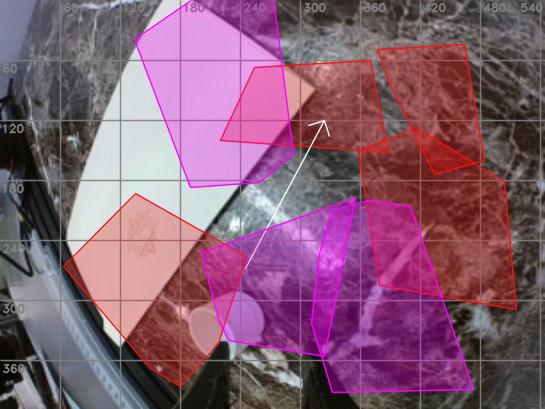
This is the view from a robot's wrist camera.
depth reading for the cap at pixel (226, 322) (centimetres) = 10.2
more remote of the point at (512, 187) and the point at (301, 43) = point at (301, 43)
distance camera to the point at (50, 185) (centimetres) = 24.0
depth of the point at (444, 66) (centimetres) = 7.1
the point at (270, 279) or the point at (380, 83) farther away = point at (270, 279)
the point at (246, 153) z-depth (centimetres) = 10.9
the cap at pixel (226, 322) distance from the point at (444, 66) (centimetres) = 11.4
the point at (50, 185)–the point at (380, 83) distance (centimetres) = 29.8
